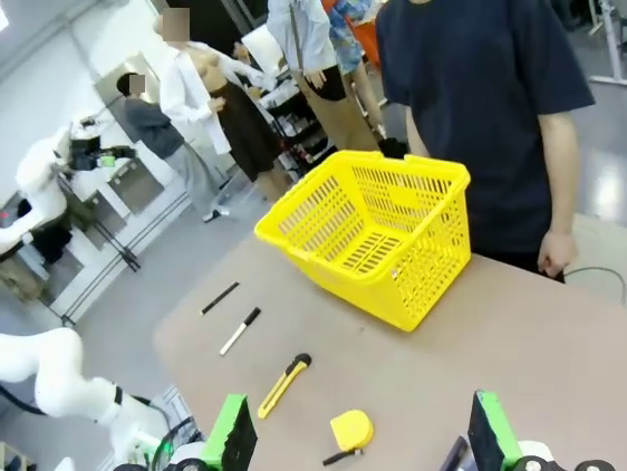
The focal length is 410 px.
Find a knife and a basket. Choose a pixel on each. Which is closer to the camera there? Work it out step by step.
Knife: pixel (285, 385), depth: about 71.0 cm
Basket: pixel (424, 285), depth: about 63.8 cm
Depths: 63.8 < 71.0
Answer: basket
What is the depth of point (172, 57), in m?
1.917
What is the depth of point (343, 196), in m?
0.857
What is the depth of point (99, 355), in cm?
299.3
